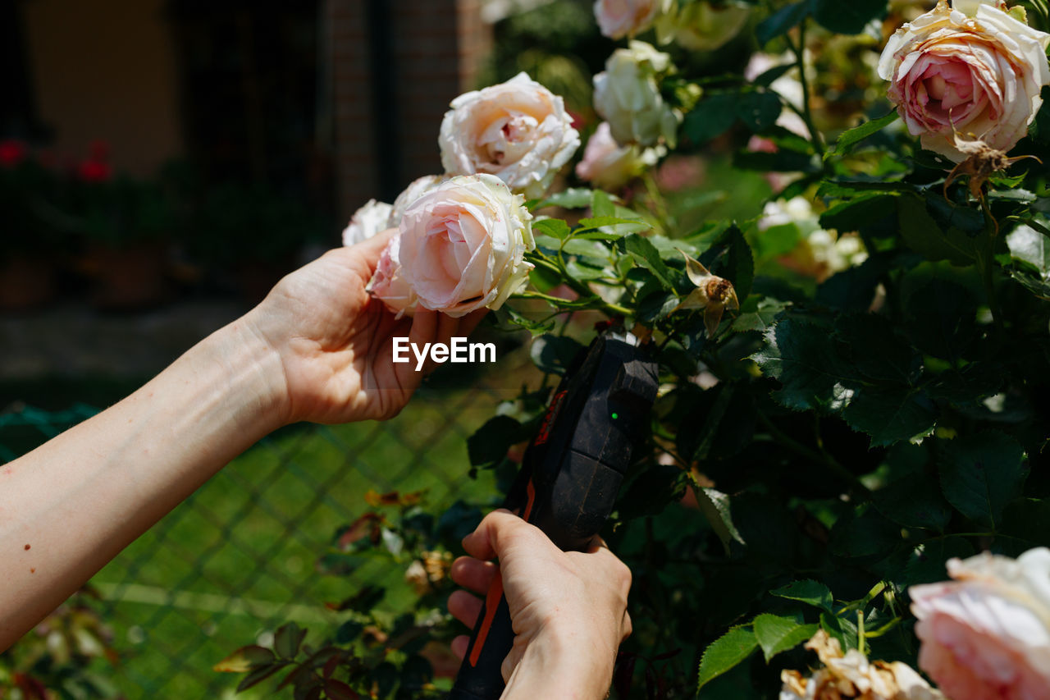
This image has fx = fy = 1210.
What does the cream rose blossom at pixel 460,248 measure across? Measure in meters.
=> 0.104 m
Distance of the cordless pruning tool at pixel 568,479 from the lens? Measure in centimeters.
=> Around 77.0 cm.
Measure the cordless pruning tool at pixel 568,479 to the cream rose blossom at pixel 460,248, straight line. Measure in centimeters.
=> I get 16.3 cm.
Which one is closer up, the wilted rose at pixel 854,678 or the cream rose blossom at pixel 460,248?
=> The wilted rose is nearer.
